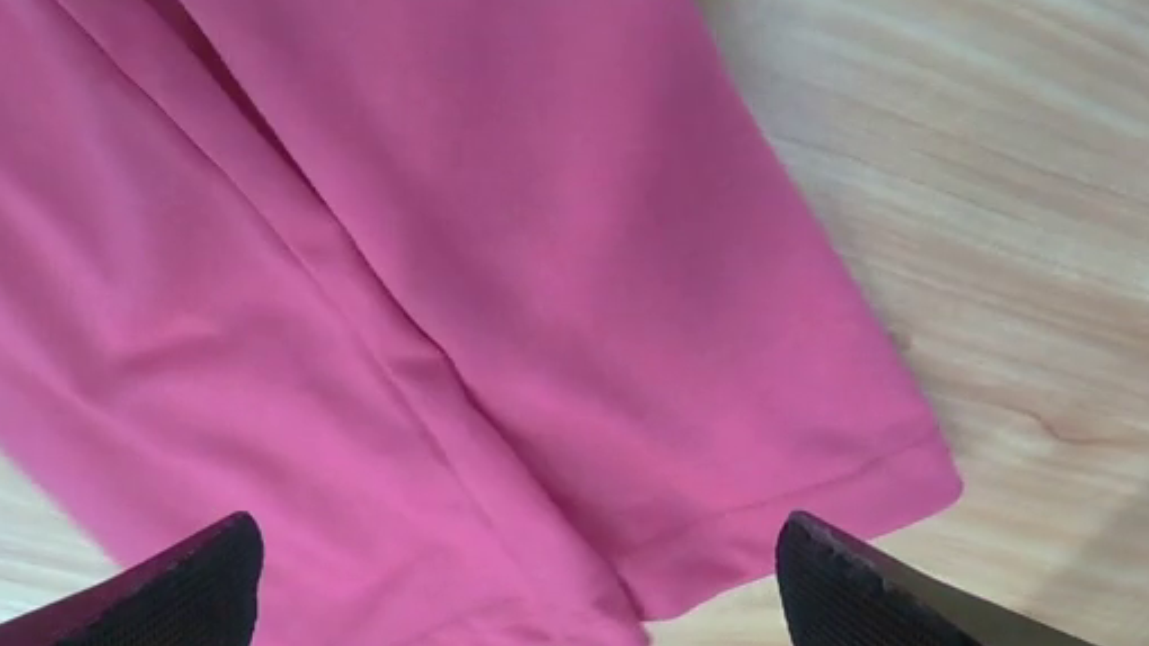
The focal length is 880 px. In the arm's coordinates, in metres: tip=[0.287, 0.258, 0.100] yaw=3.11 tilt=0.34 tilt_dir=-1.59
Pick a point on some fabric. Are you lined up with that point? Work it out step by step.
Fabric: pixel (363, 217)
Spot straight below the gripper: (524, 349)
Offset right in the picture ≈ -0.035 m
Offset up in the picture ≈ 0.034 m
Picture right, in the arm's axes = (cos(yaw), sin(yaw)) = (cos(3.11), sin(3.11)) = (-1.000, 0.032)
Picture up, in the arm's axes = (-sin(yaw), cos(yaw)) = (-0.032, -1.000)
Move = offset right × picture right + offset up × picture up = -0.035 × (-1.000, 0.032) + 0.034 × (-0.032, -1.000) = (0.034, -0.035) m
New position = tip + move = (0.287, 0.258) + (0.034, -0.035) = (0.321, 0.223) m
Length of the move = √(0.034² + (-0.035)²) = 0.049 m
Lined up (within 0.02 m)? 0.049 ≥ 0.02, so no
